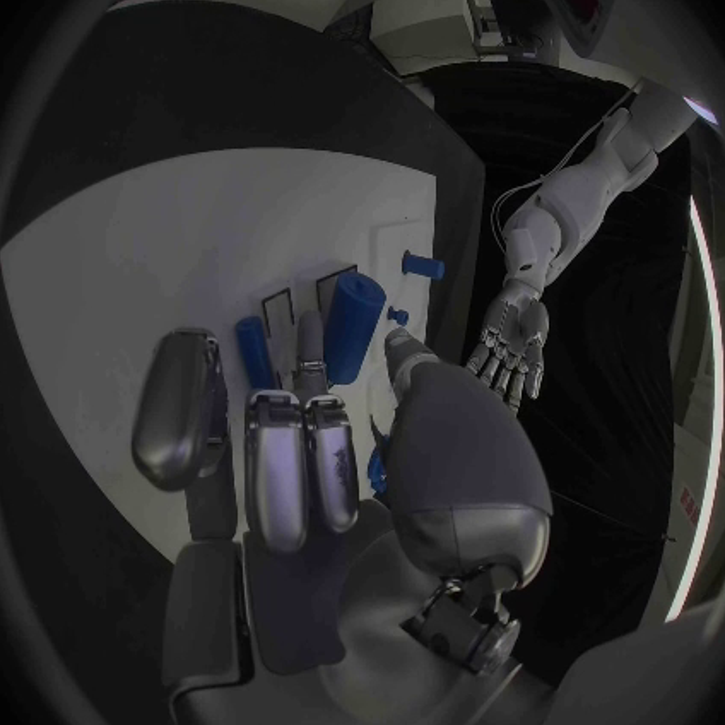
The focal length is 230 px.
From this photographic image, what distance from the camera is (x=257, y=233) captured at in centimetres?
11.6

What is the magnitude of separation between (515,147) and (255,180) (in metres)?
1.437

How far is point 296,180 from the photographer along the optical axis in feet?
0.415

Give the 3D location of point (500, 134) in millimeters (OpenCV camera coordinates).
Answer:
(752, -1005, 892)

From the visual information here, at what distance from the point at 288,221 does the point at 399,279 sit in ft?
0.482

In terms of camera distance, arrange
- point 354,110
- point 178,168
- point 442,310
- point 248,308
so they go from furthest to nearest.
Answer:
point 442,310, point 354,110, point 248,308, point 178,168

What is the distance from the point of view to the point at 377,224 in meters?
0.201

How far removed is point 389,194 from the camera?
0.205m

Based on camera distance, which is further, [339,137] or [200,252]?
[339,137]

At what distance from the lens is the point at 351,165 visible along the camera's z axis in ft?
0.519

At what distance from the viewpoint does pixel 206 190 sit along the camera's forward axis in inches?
3.40

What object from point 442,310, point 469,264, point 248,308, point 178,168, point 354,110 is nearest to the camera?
point 178,168

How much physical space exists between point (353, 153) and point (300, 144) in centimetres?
5.4

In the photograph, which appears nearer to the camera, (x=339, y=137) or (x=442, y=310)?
(x=339, y=137)

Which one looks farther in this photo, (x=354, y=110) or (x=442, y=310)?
(x=442, y=310)

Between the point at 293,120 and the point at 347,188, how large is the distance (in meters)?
0.061

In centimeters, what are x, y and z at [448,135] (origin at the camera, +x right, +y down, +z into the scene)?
(14.3, -30.2, 29.7)

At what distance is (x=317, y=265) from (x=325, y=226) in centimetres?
2.4

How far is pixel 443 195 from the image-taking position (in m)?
0.320

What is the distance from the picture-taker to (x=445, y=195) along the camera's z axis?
1.077 ft

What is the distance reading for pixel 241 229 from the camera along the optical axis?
0.354 feet

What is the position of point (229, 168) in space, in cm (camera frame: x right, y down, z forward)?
(-6.9, -8.2, 9.2)
